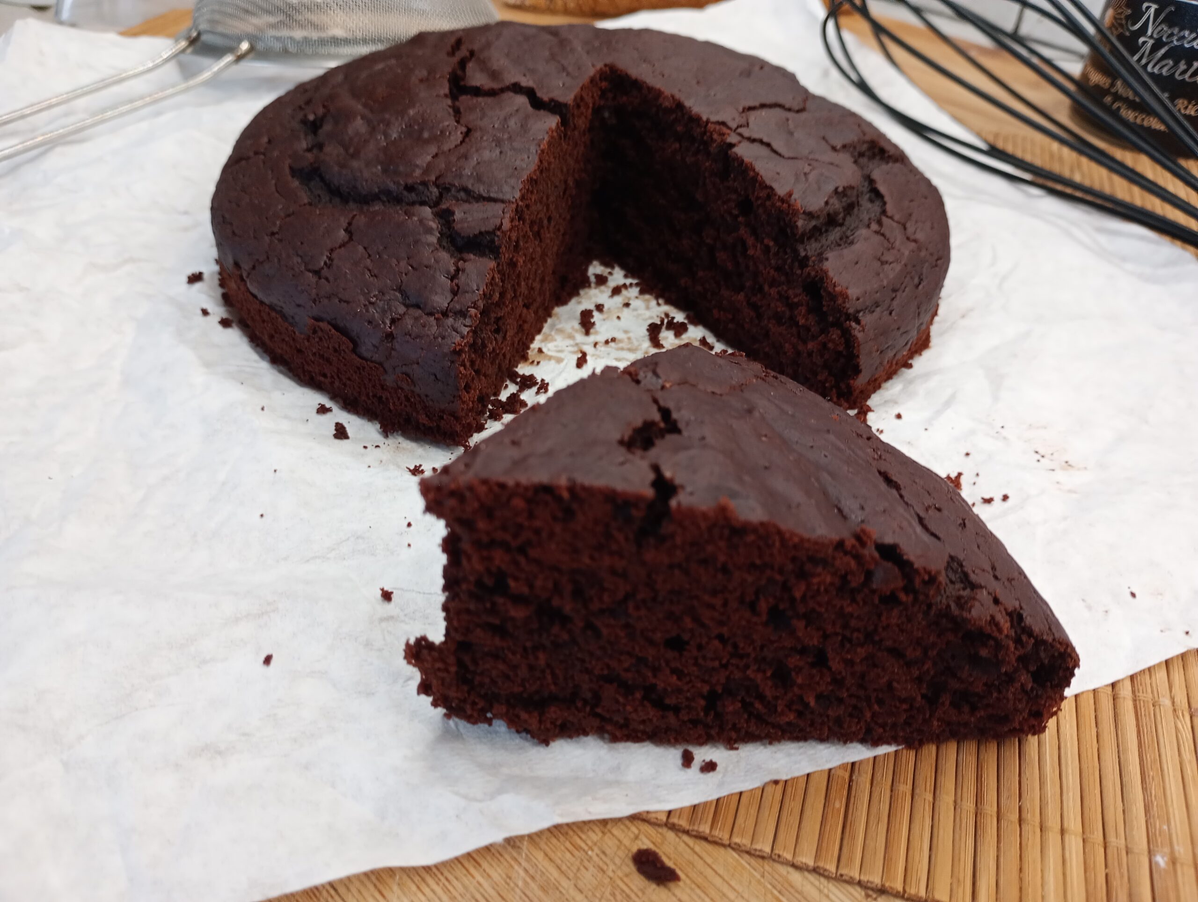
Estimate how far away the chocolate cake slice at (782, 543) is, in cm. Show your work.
Endpoints: (407, 643), (1077, 660)
Actual size: about 12.8 cm
Apparent size = sqrt((1077 - 407)^2 + (660 - 643)^2) = 670 px
Focal length: about 970 px
Depth = focal length * actual size / apparent size = 970 * 12.8 / 670 = 18.5 cm
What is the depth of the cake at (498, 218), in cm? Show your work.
Endpoints: (219, 264), (942, 200)
Actual size: about 22.0 cm
Apparent size = sqrt((942 - 219)^2 + (264 - 200)^2) = 726 px
Depth = focal length * actual size / apparent size = 970 * 22.0 / 726 = 29.4 cm
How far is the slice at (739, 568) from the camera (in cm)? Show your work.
Endpoints: (407, 643), (1080, 660)
Actual size: about 12.8 cm
Apparent size = sqrt((1080 - 407)^2 + (660 - 643)^2) = 673 px
Depth = focal length * actual size / apparent size = 970 * 12.8 / 673 = 18.4 cm
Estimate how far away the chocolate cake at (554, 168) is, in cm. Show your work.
Endpoints: (219, 256), (939, 191)
Actual size: about 21.9 cm
Apparent size = sqrt((939 - 219)^2 + (256 - 191)^2) = 723 px
Depth = focal length * actual size / apparent size = 970 * 21.9 / 723 = 29.4 cm
